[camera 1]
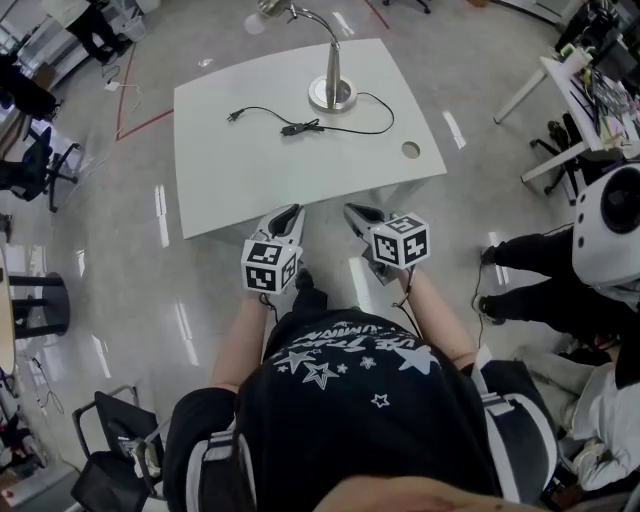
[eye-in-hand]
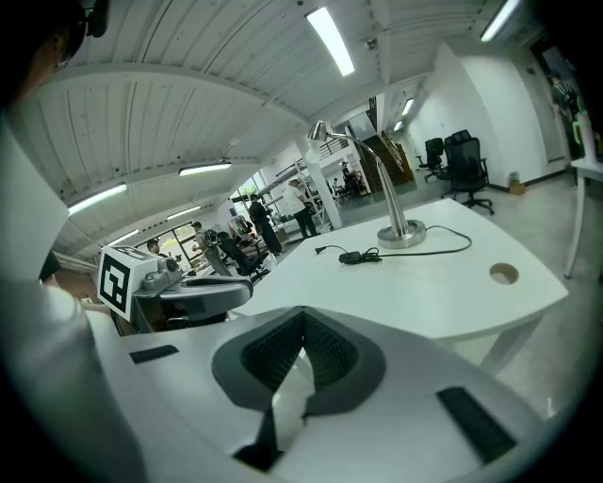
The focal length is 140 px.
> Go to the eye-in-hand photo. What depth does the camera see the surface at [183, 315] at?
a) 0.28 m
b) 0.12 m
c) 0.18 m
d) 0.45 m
b)
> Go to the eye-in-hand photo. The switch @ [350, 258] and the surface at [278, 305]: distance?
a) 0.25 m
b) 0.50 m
a)
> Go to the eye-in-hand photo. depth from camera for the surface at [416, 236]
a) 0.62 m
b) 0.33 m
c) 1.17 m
b)
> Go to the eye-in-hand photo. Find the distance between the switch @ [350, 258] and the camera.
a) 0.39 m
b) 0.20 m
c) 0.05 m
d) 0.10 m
a)
